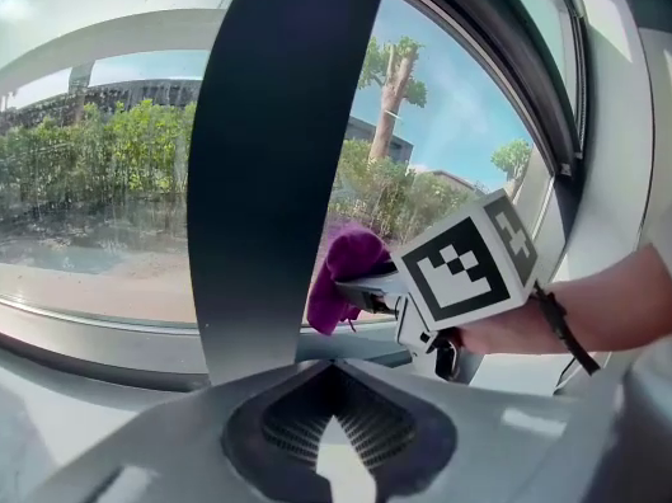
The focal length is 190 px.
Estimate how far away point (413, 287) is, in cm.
13.4
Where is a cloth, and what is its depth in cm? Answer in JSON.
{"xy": [343, 269], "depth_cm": 22.4}
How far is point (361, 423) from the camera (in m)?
0.080
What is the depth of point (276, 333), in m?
0.130
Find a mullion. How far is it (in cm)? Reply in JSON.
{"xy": [276, 130], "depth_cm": 7.6}
